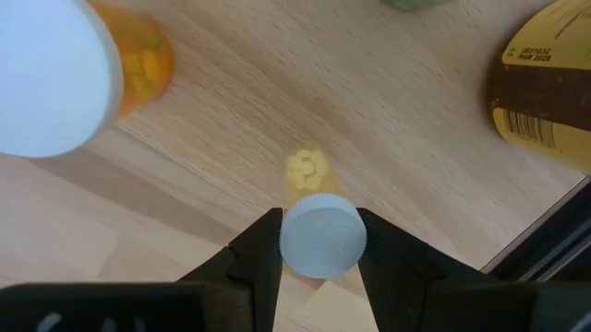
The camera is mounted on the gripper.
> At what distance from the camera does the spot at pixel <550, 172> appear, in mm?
About 174mm.
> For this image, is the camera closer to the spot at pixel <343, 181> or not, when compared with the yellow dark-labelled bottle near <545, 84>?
No.
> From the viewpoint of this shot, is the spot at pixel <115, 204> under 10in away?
Yes.
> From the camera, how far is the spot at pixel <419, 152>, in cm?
About 16.2cm.
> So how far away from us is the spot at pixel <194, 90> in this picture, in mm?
About 141mm.
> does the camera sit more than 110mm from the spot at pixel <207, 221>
Yes.
